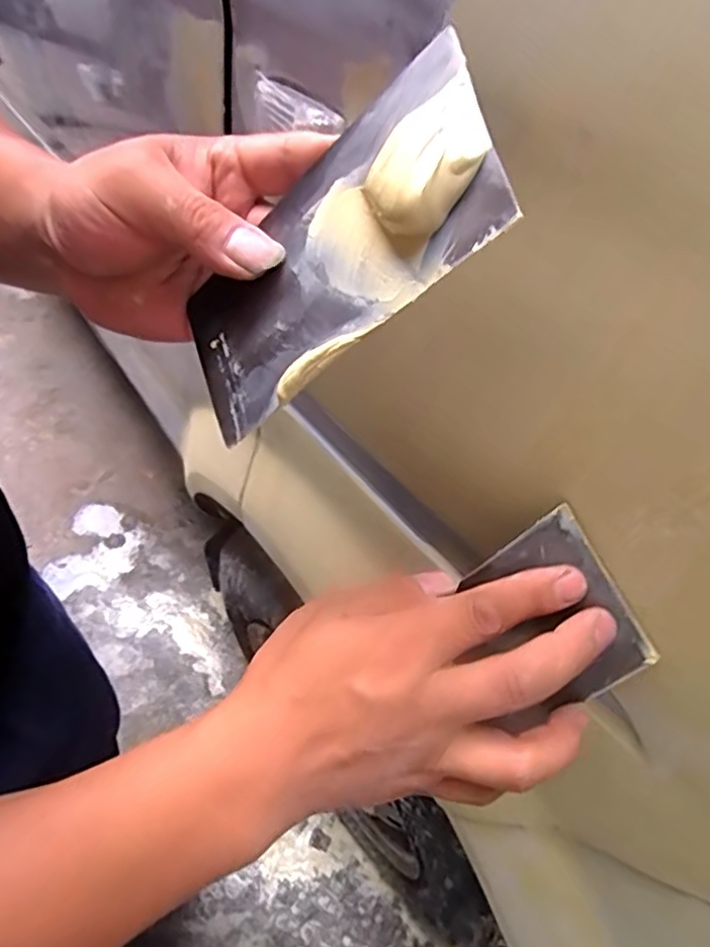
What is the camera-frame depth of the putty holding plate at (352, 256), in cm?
21.2
